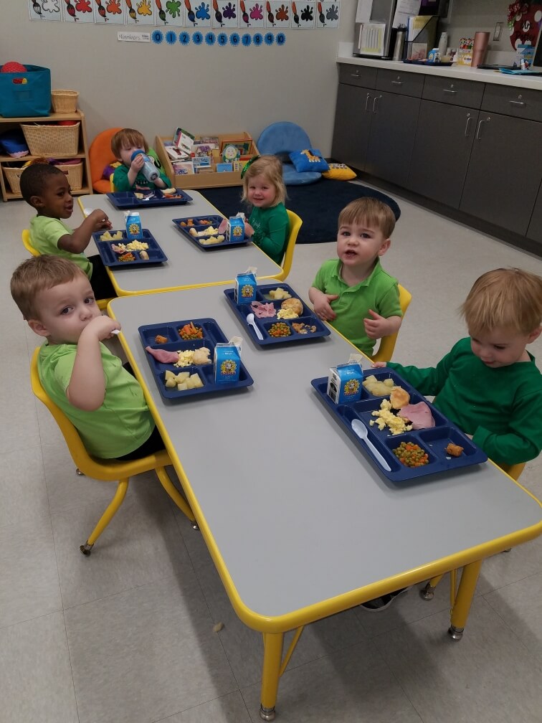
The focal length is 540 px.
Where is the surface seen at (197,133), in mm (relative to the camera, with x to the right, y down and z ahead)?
(-690, -2144, 5098)

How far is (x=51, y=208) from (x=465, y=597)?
1.96 meters

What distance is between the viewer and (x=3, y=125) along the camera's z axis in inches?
172

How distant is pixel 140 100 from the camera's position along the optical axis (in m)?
4.75

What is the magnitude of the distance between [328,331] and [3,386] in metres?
1.51

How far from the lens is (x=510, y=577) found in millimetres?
1552

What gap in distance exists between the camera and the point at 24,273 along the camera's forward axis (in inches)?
46.5

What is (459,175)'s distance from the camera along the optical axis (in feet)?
13.7

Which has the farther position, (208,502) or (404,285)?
(404,285)

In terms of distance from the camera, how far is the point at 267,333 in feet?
4.75

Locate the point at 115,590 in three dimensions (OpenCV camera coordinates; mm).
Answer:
(-422, 620, 1469)

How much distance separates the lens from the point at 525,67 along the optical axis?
3896 mm

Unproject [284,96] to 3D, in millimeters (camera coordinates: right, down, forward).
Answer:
(136, -2577, 5281)

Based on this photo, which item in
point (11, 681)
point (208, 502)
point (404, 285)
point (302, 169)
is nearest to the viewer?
point (208, 502)

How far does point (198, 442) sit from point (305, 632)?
0.65 m

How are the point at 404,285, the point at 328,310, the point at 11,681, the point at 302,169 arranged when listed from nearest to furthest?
the point at 11,681
the point at 328,310
the point at 404,285
the point at 302,169

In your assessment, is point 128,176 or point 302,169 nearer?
point 128,176

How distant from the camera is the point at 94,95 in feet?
15.0

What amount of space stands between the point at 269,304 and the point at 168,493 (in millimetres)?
675

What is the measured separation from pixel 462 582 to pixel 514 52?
4390 millimetres

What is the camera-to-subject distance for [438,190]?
4.43m

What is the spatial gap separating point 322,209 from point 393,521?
3.82 m

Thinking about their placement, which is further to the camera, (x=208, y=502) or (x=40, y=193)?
(x=40, y=193)
